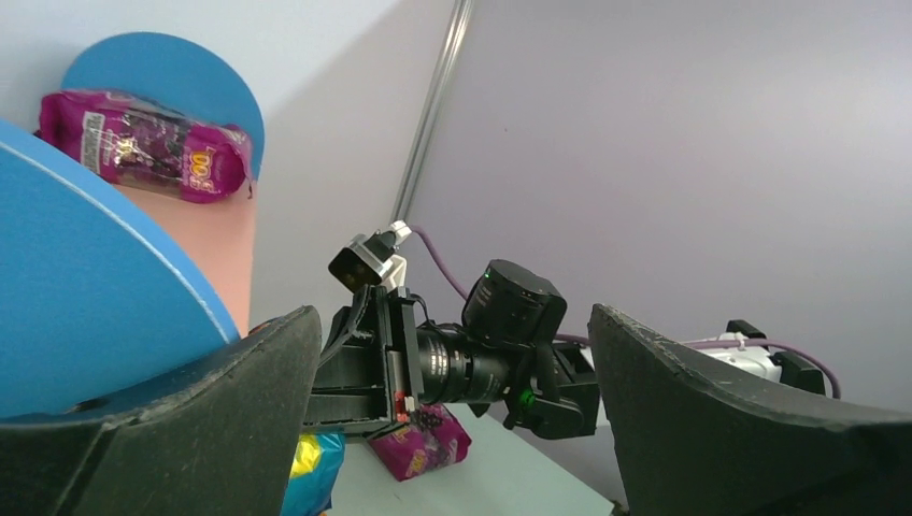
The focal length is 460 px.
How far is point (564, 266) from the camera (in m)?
0.909
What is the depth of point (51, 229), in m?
0.093
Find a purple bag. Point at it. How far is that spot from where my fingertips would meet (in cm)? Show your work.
Where the fingertips would meet: at (453, 315), depth ≈ 14.9 cm
Purple bag: at (426, 446), depth ≈ 75.4 cm
Forward = object depth − fingertip depth = 75.4 − 14.9 = 60.5 cm
Right of the fingertips ≈ -5.1 cm
Down from the fingertips ≈ 28.7 cm
Straight-line distance = √(forward² + right² + down²) = √(60.5² + (-5.1)² + 28.7²) = 67.2 cm
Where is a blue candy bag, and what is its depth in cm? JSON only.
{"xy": [321, 448], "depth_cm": 27.7}
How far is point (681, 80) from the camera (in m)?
0.781
